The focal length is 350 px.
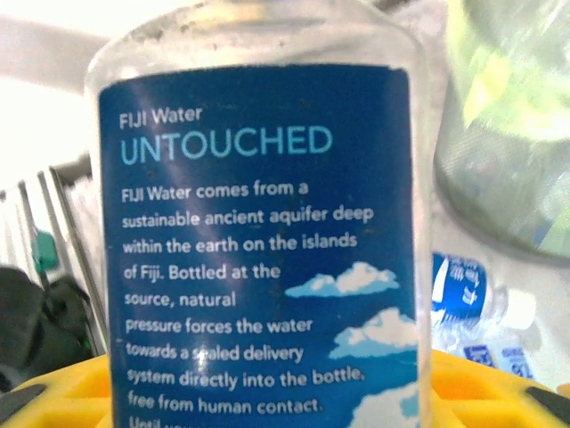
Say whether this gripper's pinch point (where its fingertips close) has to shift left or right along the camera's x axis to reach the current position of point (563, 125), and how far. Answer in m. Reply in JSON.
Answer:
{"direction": "right", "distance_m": 0.163}

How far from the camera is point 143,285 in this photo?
0.170ft

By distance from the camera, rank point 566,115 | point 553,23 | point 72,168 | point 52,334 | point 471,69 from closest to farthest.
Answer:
1. point 553,23
2. point 566,115
3. point 471,69
4. point 52,334
5. point 72,168

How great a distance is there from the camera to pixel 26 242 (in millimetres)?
454

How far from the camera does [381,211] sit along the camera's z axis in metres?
0.051

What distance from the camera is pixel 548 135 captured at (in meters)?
0.215

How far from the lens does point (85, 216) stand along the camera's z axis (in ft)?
1.517

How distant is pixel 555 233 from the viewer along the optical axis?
0.949 feet

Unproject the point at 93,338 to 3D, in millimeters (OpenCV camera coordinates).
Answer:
(-200, 126, 362)

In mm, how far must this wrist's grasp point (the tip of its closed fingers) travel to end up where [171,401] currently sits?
47

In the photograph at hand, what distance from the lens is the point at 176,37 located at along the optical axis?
0.051m

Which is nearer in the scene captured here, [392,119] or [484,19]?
[392,119]

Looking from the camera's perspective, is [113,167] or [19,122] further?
[19,122]

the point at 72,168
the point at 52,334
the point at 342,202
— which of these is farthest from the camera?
the point at 72,168

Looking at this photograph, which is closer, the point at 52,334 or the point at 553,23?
the point at 553,23

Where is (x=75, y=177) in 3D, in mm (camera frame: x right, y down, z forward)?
(-323, -60, 537)

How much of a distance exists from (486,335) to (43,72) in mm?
565

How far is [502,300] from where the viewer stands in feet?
0.927

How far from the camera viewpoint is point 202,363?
49mm

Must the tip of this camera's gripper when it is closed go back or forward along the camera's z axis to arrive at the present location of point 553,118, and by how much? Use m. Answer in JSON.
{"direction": "forward", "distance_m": 0.109}

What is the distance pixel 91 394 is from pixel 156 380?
27mm

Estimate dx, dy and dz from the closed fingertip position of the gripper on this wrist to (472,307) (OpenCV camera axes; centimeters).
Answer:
(14.3, 3.3, 17.4)

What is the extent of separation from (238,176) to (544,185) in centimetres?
29.4

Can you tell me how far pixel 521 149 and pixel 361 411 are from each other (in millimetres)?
270

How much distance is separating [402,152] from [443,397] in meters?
0.052

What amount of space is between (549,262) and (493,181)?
0.108 m

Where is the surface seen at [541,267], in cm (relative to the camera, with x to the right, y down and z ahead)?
(24.3, 4.8, 33.0)
